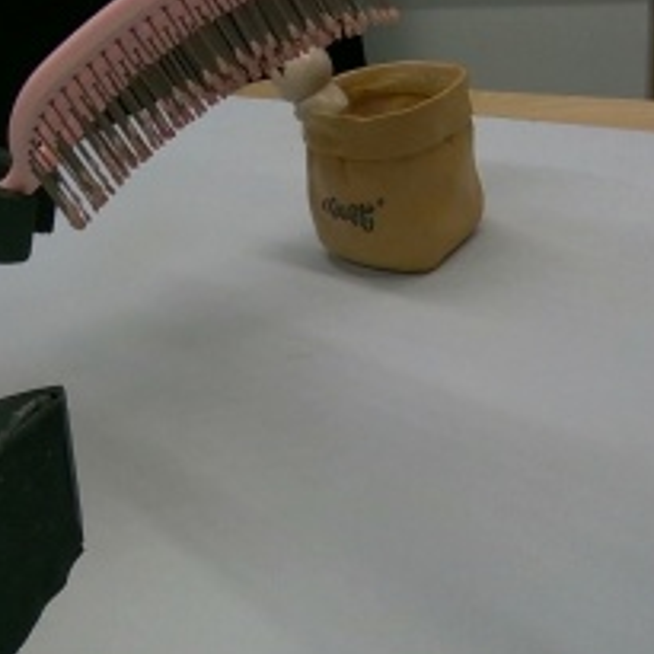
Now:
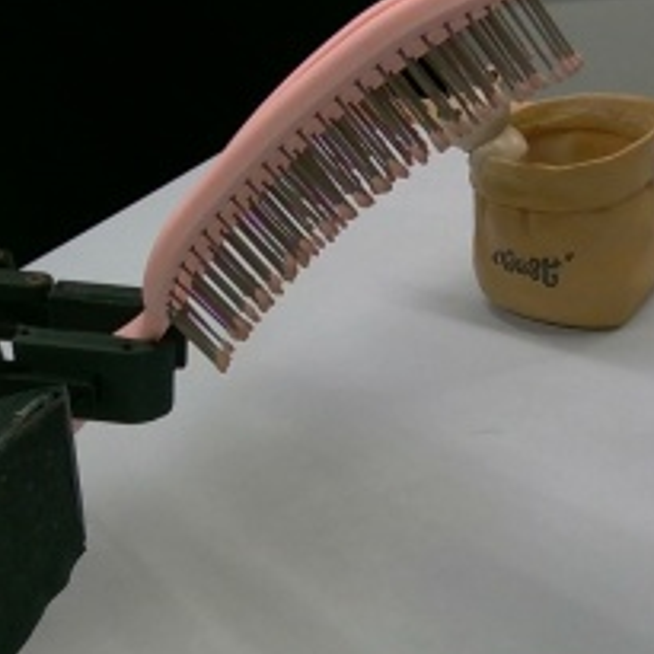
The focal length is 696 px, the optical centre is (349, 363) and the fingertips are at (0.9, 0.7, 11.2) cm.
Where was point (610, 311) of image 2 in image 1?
[421, 255]
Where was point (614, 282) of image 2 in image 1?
[420, 227]
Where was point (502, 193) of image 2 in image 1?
[323, 142]
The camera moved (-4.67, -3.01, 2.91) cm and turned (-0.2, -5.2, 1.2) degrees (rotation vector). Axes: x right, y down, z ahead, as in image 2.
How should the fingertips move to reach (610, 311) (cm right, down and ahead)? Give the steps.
Match in image 1: (421, 255)
Lens distortion: small
Without the rotation = (421, 255) rotated by (0.2, 5.2, -1.2) degrees = (483, 249)
Parallax in x = 483 − 610 = -127 px
Pixels from centre = 483 − 349 = 134 px
Depth = (focal length × move right − pixels from centre × move ahead) ÷ parallax = (696 × (-4.67) − 134 × 2.91) ÷ (-127) = (-3250.32 − 389.94) ÷ (-127) = -3640.26 ÷ (-127) = 28.7 cm
Right of the camera = (x − centre x) × depth ÷ focal length = (610 − 349) × 28.7 ÷ 696 = 10.8 cm
Down from the camera = (y − centre y) × depth ÷ focal length = (311 − 363) × 28.7 ÷ 696 = -2.1 cm
Offset = (right, down, depth) − fingertips = (10.8, -2.1, 28.7) − (0.9, 0.7, 11.2) = (9.9, -2.8, 17.5) cm
Is that point where the fingertips would close? no
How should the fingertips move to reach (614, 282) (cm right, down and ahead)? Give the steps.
Match in image 1: (420, 227)
Lens distortion: small
Without the rotation = (420, 227) rotated by (0.2, 5.2, -1.2) degrees = (482, 220)
Parallax in x = 482 − 614 = -132 px
Pixels from centre = 482 − 349 = 133 px
Depth = (focal length × move right − pixels from centre × move ahead) ÷ parallax = (696 × (-4.67) − 133 × 2.91) ÷ (-132) = (-3250.32 − 387.03) ÷ (-132) = -3637.35 ÷ (-132) = 27.6 cm
Right of the camera = (x − centre x) × depth ÷ focal length = (614 − 349) × 27.6 ÷ 696 = 10.5 cm
Down from the camera = (y − centre y) × depth ÷ focal length = (282 − 363) × 27.6 ÷ 696 = -3.2 cm
Offset = (right, down, depth) − fingertips = (10.5, -3.2, 27.6) − (0.9, 0.7, 11.2) = (9.6, -3.9, 16.4) cm
Is that point where the fingertips would close? no
